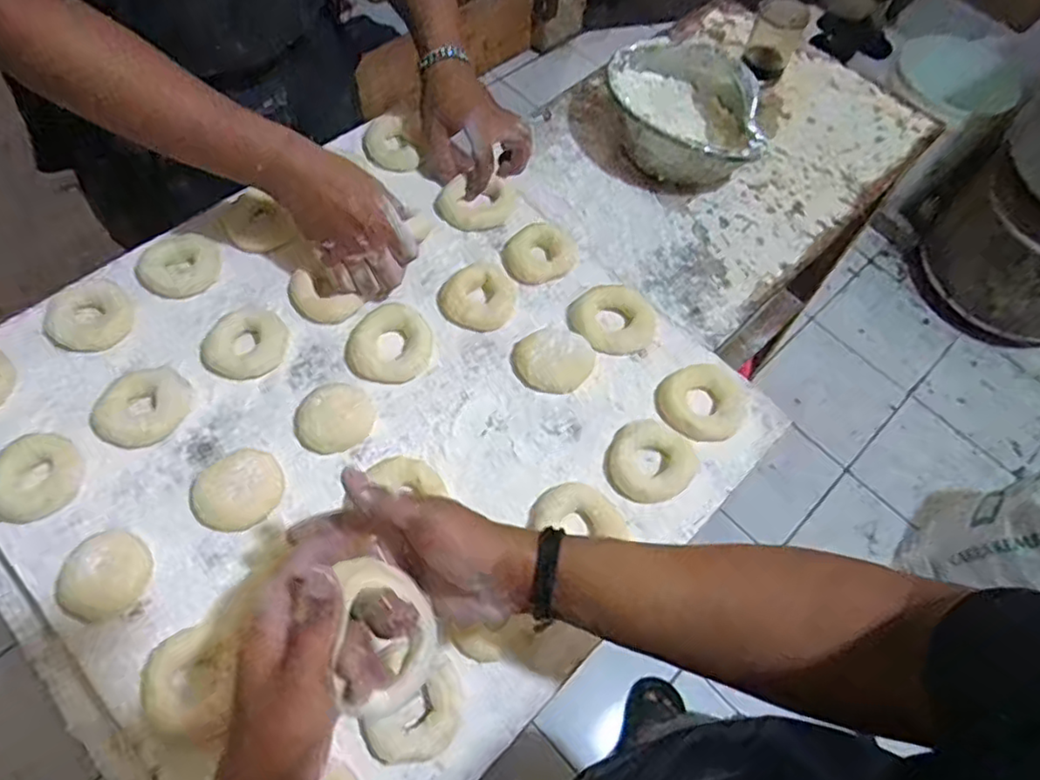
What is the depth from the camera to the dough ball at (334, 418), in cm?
57.7
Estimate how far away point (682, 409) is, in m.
0.61
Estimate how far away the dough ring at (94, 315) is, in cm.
60.3
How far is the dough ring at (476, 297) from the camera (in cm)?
65.4
